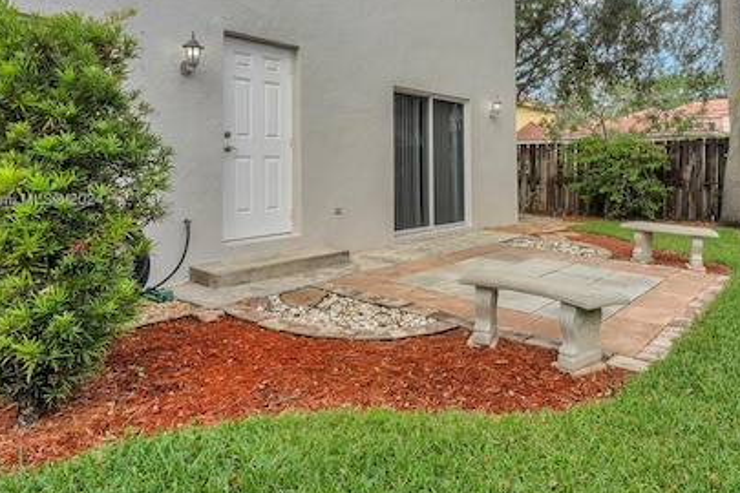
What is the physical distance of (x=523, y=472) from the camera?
7.19ft

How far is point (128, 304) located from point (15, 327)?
469mm

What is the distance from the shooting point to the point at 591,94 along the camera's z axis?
12.8 metres

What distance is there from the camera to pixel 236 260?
5.96 m

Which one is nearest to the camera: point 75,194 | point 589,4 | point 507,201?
point 75,194

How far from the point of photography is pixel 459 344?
12.4 feet

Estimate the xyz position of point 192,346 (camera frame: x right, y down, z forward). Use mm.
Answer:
(-1149, 650, 3942)

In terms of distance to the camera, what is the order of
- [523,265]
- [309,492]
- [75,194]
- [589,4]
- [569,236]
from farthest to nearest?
1. [589,4]
2. [569,236]
3. [523,265]
4. [75,194]
5. [309,492]

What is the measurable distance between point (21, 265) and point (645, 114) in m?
12.6

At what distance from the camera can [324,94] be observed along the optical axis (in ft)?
22.1

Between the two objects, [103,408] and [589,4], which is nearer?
[103,408]

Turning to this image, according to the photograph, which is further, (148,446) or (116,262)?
(116,262)

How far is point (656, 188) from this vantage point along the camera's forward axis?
10218 millimetres

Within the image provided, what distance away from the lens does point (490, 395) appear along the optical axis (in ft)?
9.99

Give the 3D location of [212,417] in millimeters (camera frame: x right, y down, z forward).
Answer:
(-746, 832, 2920)

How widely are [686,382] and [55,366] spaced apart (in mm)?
3258

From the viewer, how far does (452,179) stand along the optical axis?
29.5 feet

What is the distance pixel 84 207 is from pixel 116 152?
1.01 ft

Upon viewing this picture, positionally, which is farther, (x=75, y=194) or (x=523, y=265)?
(x=523, y=265)

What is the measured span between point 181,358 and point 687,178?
1033cm

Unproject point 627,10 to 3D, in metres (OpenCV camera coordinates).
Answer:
(6.21, -5.70, 11.80)

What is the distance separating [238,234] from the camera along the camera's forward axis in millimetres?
6155

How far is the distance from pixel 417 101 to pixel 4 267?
20.8 ft
